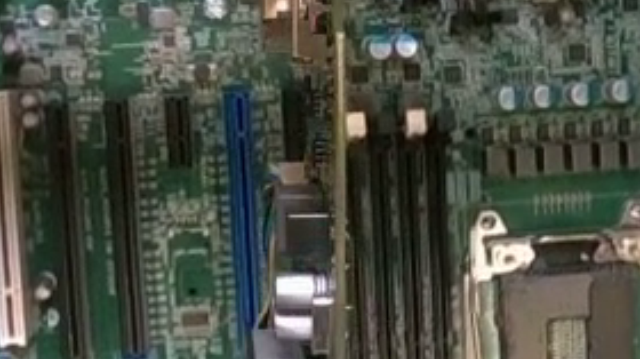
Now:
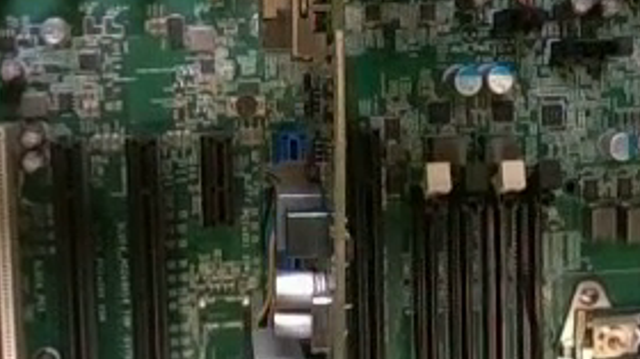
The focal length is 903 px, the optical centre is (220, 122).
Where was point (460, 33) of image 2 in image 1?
[375, 9]
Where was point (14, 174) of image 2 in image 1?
[16, 131]
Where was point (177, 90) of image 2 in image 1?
[145, 60]
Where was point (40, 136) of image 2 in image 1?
[35, 99]
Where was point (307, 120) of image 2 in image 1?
[251, 82]
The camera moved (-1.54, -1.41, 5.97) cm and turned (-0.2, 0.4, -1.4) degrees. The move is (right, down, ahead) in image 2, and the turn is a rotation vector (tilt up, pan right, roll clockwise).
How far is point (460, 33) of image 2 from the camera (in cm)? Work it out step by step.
Match in image 1: (375, 9)
Lens distortion: small
Corrected for the turn = (375, 9) rotated by (0.2, -0.4, 1.4) degrees = (371, 10)
Parallax in x = 371 − 460 = -89 px
Pixels from centre = 371 − 220 = 151 px
Depth = (focal length × move right − pixels from centre × move ahead) / parallax = (903 × (-1.54) − 151 × 5.97) / (-89) = (-1390.62 − 901.47) / (-89) = -2292.09 / (-89) = 25.8 cm
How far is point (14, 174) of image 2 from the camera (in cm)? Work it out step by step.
Match in image 1: (16, 131)
Lens distortion: small
Corrected for the turn = (16, 131) rotated by (0.2, -0.4, 1.4) degrees = (9, 123)
Parallax in y = 123 − 174 = -51 px
Pixels from centre = 123 − 122 = 1 px
Depth = (focal length × move down − pixels from centre × move ahead) / parallax = (903 × (-1.41) − 1 × 5.97) / (-51) = (-1273.23 − 5.97) / (-51) = -1279.2 / (-51) = 25.1 cm
